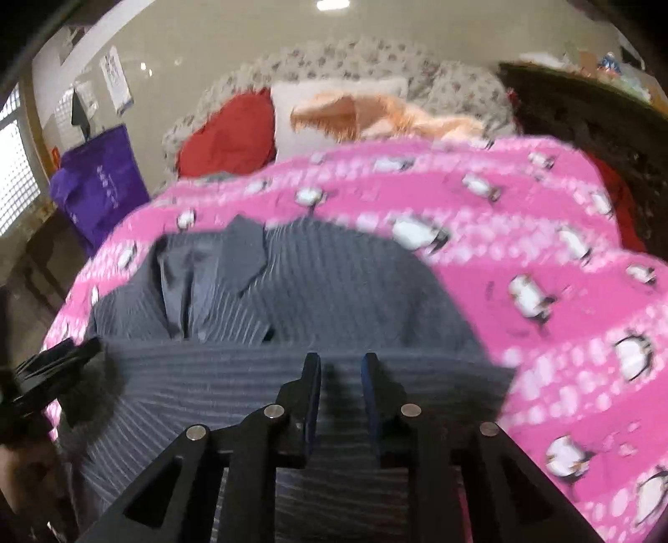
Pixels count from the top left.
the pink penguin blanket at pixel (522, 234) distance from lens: 19.2 cm
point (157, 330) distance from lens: 20.5 cm
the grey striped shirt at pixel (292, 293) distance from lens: 16.9 cm
